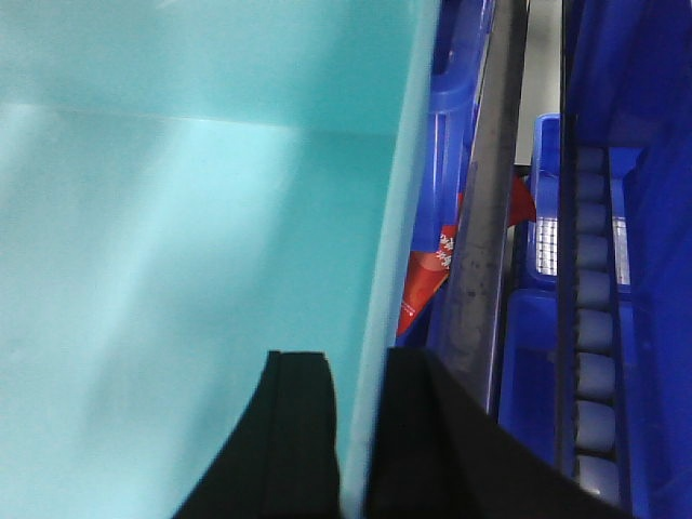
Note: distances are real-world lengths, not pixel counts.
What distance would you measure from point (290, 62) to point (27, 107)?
0.130m

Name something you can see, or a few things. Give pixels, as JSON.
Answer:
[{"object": "bin", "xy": [532, 362]}]

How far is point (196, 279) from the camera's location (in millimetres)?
211

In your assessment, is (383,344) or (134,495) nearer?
(383,344)

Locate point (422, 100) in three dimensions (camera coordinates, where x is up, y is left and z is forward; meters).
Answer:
(0.039, -0.021, 0.146)

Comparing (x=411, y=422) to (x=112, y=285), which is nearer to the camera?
(x=411, y=422)

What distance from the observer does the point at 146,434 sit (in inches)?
8.43

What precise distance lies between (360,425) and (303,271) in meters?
0.130

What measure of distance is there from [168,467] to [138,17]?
0.603 ft

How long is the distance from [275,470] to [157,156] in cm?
18.5

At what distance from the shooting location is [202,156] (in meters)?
0.232

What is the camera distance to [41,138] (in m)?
0.244

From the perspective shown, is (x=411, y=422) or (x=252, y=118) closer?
(x=411, y=422)

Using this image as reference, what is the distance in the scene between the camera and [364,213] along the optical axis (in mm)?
231

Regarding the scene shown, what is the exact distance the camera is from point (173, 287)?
210 millimetres

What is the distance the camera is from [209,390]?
0.215 m

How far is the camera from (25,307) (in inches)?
8.72

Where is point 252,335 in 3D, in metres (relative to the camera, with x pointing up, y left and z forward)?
(-0.036, 0.036, 0.208)
